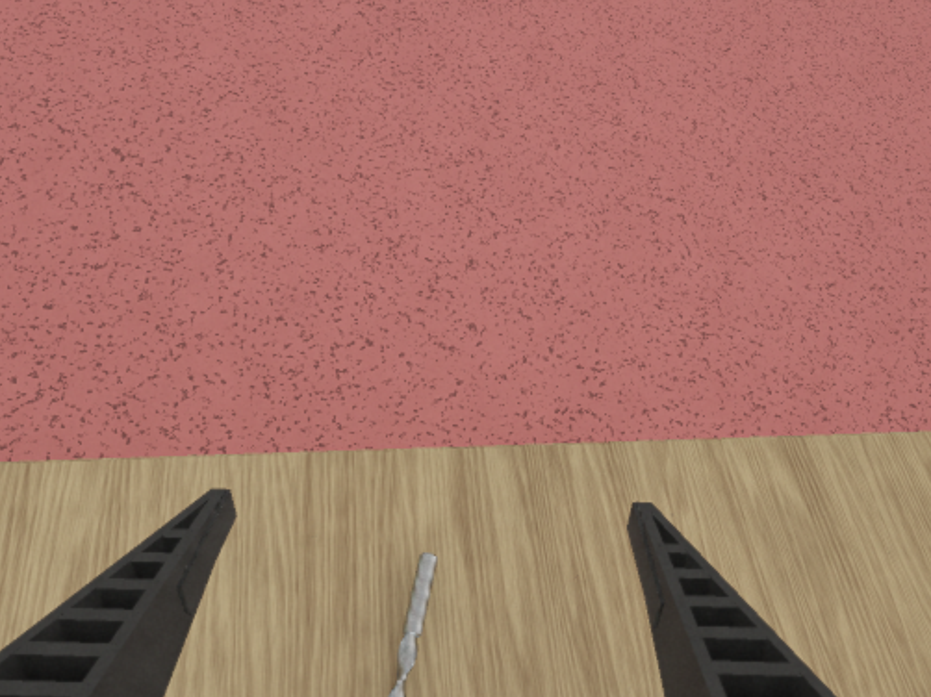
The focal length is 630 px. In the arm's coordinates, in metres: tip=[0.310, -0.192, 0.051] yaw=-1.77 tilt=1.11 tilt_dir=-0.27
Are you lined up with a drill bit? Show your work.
Drill bit: pixel (408, 646)
Going straight down, the gripper lands at: (405, 589)
Offset right in the image ≈ 0.003 m
Offset up in the image ≈ -0.023 m
Image right, in the arm's axes = (cos(yaw), sin(yaw)) = (cos(-1.77), sin(-1.77)) = (-0.198, -0.980)
Image up, in the arm's axes = (-sin(yaw), cos(yaw)) = (0.980, -0.198)
Move = offset right × image right + offset up × image up = 0.003 × (-0.198, -0.980) + (-0.023) × (0.980, -0.198) = (-0.023, 0.002) m
Goal = tip + move = (0.310, -0.192) + (-0.023, 0.002) = (0.287, -0.190) m
Length of the move = √((-0.023)² + 0.002²) = 0.023 m
Lined up (within 0.02 m)? 0.023 ≥ 0.02, so no
